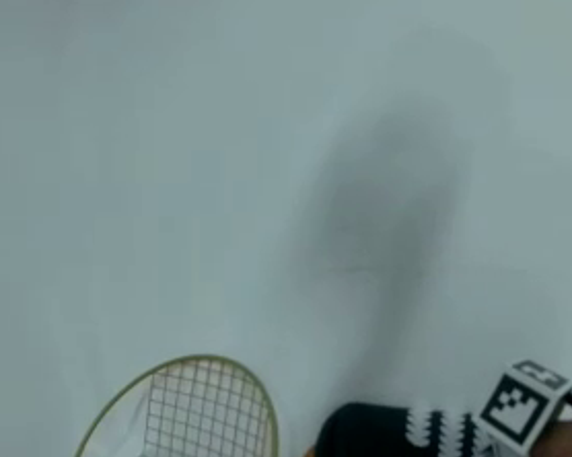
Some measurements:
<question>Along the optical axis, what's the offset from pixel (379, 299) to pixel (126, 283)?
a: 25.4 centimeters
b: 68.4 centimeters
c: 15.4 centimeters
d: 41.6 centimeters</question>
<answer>c</answer>
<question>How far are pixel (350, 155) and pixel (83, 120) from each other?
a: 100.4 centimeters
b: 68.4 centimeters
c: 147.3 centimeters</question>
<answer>b</answer>
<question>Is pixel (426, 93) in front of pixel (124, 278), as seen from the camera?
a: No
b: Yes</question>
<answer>b</answer>
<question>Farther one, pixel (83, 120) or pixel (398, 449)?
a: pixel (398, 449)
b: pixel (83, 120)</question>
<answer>b</answer>
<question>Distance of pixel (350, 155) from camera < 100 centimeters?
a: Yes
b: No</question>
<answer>a</answer>
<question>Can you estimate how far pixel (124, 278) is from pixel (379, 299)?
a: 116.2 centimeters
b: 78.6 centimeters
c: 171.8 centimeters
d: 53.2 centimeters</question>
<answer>d</answer>
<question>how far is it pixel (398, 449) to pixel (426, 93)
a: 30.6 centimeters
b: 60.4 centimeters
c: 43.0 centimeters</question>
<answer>b</answer>
